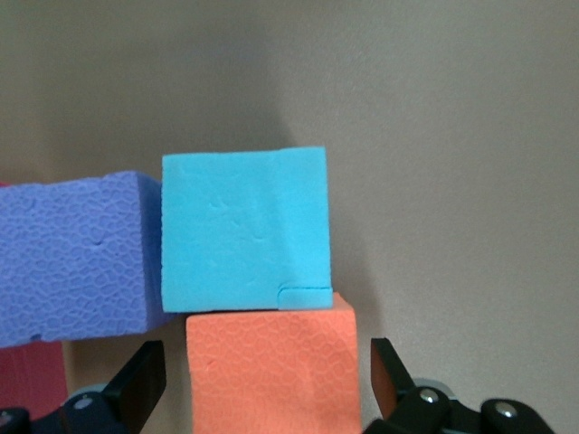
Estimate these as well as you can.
[request] how far to strafe and how far to raise or lower to aim at the purple block seen at [81, 240]
Answer in cm. Digits only. Use signs: + is right and down.
[reply] (-6.6, -5.6)
[request] How far do I need to slide sideways to line up with the orange block seen at [276, 371]? Answer in cm. Digits only. Count right as positive.
[reply] 0.5
[request] camera to the purple block seen at [81, 240] distance pls
Answer in cm. Digits only.
[reply] 12.8
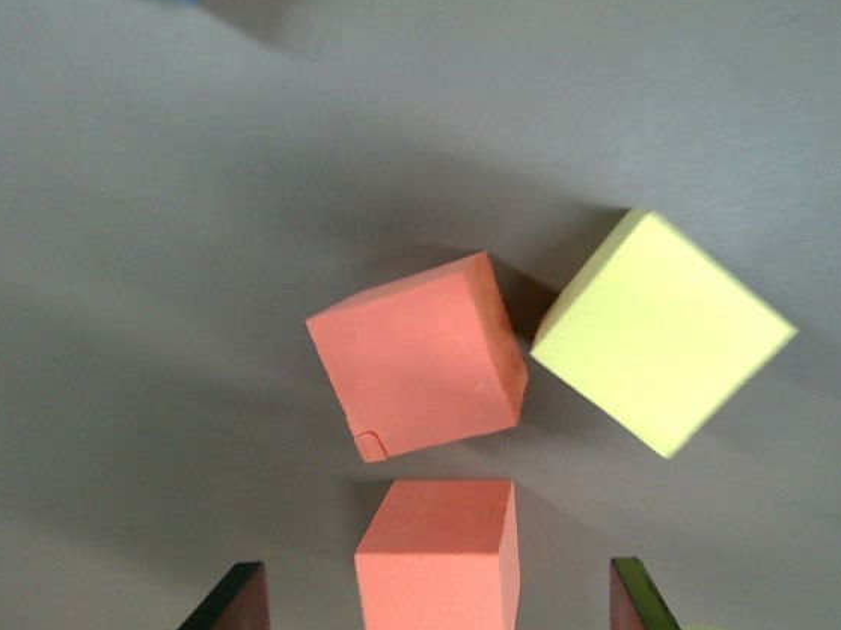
[request] how far to strafe and how far to raise or lower to aim at the yellow block seen at [653, 332]
Answer in cm. Digits only. Use signs: + is right and down.
[reply] (6.7, -6.4)
[request] How far do I need to slide sideways to line up with the orange block seen at [436, 558]? Answer in cm. Digits only. Use signs: + is right.
[reply] -0.5
[request] camera to the orange block seen at [436, 558] distance pls
Answer in cm. Digits only.
[reply] 22.2
